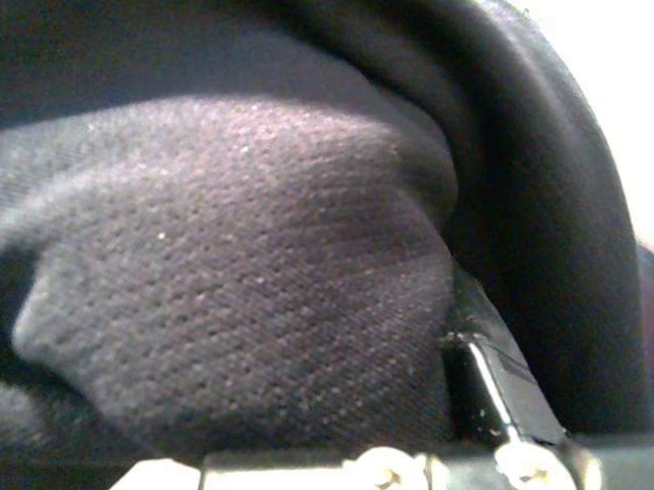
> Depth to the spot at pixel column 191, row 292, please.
5.1 centimeters
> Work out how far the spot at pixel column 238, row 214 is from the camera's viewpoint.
4.9 centimeters
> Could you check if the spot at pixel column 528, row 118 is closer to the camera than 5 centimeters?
no
